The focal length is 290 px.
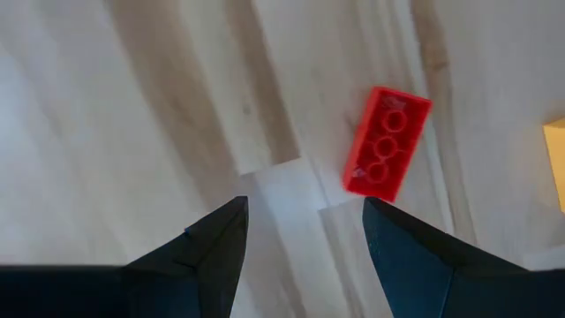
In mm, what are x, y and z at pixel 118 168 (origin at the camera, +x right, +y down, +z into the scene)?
(-119, 5, 204)

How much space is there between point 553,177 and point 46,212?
1.188ft

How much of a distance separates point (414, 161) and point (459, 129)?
0.034m

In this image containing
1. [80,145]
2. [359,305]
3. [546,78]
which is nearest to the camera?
[546,78]

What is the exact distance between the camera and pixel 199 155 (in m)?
0.200

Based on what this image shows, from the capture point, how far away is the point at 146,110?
0.633 feet

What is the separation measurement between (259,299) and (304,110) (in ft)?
0.498

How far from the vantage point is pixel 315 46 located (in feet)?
0.592

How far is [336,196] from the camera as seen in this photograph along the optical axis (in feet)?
0.664

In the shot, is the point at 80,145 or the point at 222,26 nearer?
the point at 222,26

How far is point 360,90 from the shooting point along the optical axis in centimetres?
18.6

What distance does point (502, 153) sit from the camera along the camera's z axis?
18.7 cm

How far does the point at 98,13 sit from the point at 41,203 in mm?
145

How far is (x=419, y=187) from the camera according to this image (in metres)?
0.195

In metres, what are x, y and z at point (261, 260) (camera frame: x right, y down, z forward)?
(-0.018, 0.075, 0.219)

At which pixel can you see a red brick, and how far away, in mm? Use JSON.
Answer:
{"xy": [387, 142], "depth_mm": 169}

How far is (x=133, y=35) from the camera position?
18.1cm

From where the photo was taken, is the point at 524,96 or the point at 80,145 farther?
the point at 80,145
